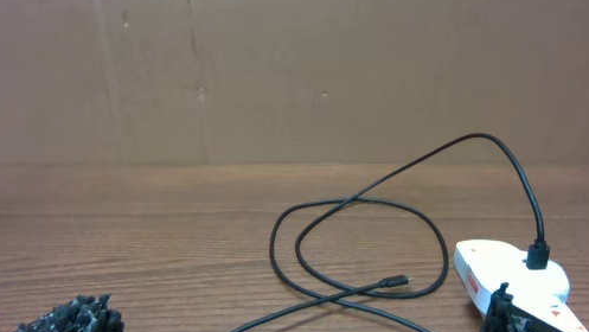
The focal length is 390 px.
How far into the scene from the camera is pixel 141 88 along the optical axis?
605mm

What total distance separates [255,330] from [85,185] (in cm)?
40.0

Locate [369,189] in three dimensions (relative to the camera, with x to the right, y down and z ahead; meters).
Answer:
(0.105, 0.033, 0.538)

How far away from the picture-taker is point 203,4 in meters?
0.554

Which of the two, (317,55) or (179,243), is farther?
(317,55)

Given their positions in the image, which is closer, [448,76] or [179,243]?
[179,243]

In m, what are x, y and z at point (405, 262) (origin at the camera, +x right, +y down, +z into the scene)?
(0.115, 0.100, 0.393)

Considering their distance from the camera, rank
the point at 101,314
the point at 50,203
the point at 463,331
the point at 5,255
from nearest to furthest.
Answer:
the point at 101,314 < the point at 463,331 < the point at 5,255 < the point at 50,203

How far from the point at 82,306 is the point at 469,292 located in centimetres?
32.6

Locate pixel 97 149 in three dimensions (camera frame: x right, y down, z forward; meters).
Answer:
(-0.331, -0.027, 0.649)

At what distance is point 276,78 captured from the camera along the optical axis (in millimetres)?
589

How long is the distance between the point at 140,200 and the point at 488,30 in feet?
1.789

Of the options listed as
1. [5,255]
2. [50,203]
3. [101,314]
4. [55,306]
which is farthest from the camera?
[50,203]

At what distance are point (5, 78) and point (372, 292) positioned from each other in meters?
0.641

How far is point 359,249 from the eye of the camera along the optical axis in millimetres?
416

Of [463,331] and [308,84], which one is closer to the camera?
[463,331]

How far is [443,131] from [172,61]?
433 millimetres

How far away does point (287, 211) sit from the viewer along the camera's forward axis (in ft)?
1.613

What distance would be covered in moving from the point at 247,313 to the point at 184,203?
0.232 m

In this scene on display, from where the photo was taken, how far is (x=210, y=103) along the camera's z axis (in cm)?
60.8

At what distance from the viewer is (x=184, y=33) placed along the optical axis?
571 mm

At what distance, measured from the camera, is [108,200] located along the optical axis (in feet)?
1.753

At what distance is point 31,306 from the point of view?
0.351 metres
